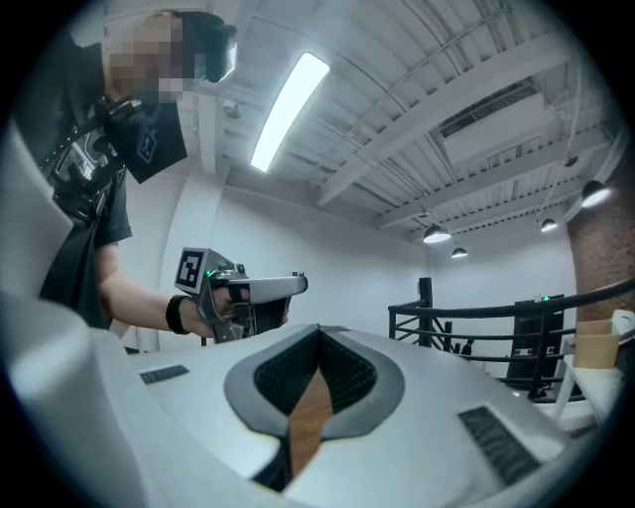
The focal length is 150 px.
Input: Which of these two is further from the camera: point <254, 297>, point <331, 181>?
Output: point <331, 181>
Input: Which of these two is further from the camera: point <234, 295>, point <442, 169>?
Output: point <442, 169>
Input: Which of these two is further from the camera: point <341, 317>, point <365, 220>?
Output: point <365, 220>
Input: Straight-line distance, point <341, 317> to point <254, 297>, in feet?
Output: roughly 9.2 feet
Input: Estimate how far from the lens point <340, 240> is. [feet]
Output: roughly 9.7 feet
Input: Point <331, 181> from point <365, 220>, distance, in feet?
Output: roughly 4.9 feet
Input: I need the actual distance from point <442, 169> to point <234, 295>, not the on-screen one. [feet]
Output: roughly 10.3 feet
